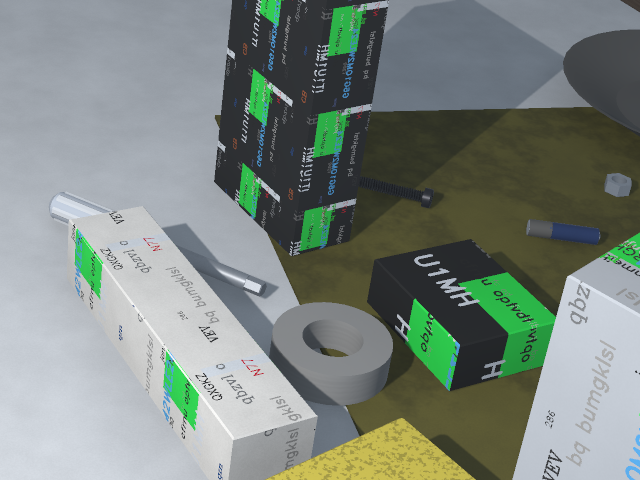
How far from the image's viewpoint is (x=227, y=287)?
0.78m

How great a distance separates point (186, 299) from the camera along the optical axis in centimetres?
69.9

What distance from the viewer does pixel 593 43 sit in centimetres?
107.7

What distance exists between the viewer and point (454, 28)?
1.13m

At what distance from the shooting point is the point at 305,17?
745mm

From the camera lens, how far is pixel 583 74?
1040 mm

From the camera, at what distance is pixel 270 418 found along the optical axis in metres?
0.63

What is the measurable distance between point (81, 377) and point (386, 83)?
0.41 metres

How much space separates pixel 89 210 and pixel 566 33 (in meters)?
0.51

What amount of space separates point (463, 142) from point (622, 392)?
0.47 m

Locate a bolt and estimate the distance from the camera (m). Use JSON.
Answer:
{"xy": [398, 191], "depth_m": 0.876}

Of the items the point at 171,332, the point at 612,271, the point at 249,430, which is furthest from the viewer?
the point at 171,332

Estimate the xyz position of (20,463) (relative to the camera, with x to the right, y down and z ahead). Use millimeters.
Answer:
(-138, 103, 641)

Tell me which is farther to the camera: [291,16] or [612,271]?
[291,16]

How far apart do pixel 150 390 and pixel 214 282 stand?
0.359ft

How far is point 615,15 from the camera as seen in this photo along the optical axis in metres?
1.20

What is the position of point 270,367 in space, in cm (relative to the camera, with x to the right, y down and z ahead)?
(-2.4, 6.1, 66.1)

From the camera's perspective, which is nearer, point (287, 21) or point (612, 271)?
point (612, 271)
